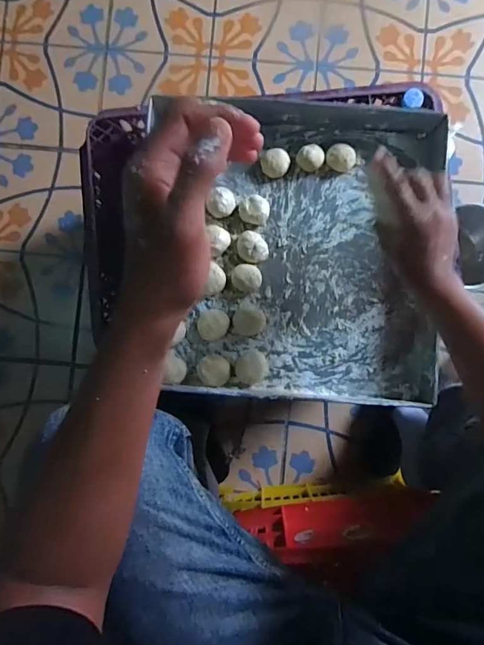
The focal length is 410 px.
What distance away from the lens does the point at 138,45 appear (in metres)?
0.997

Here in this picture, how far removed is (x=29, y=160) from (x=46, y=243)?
191mm

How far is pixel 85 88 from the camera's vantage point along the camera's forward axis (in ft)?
3.267

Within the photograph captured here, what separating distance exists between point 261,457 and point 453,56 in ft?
3.413

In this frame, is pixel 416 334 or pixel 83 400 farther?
pixel 416 334

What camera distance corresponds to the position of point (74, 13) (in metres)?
0.996

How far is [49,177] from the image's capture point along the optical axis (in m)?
0.982

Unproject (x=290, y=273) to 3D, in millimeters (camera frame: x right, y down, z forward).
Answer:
(79, -78, 665)

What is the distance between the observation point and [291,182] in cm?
67.7

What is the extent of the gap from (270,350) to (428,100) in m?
0.485

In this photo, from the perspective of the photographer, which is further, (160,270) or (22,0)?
(22,0)

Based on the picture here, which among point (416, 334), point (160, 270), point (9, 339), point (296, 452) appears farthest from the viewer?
point (9, 339)

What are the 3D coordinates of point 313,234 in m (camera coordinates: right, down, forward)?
(0.116, -0.142, 0.669)

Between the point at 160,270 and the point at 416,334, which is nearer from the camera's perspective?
the point at 160,270

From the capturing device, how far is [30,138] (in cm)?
97.1

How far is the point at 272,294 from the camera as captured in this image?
664 millimetres

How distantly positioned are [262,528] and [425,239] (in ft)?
1.696

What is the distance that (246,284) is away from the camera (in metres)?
0.639

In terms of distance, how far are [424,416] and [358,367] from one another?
0.242m

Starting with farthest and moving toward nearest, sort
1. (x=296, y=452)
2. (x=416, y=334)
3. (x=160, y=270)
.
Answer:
(x=296, y=452) → (x=416, y=334) → (x=160, y=270)

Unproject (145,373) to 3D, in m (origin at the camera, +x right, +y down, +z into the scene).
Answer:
(-0.066, 0.035, 0.283)

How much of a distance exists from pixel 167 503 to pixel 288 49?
3.341 ft

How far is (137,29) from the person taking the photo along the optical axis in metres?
0.996
